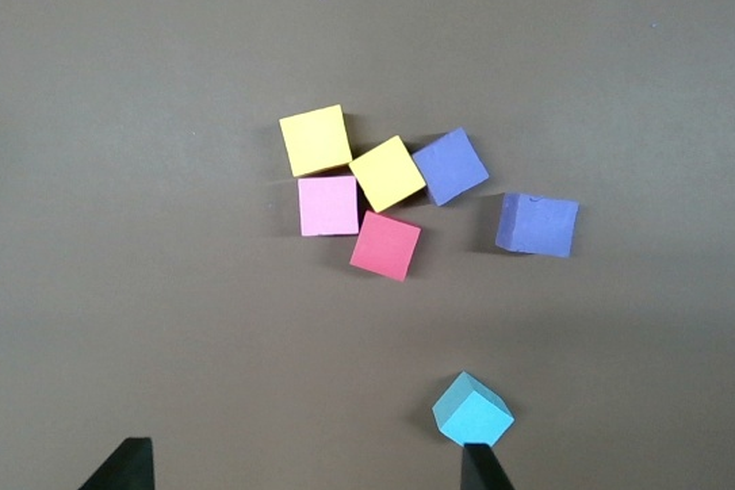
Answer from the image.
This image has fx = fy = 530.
Q1. Should the robot shift its gripper right or left to make more space between the gripper and the purple block seen at column 536, row 225?
A) left B) right
A1. A) left

Q2. Taking the red-pink block seen at column 386, row 244 as the fixed target, in which direction, right or left, must the purple block seen at column 536, row 225 travel within the frame?
A) right B) left
A2. B) left

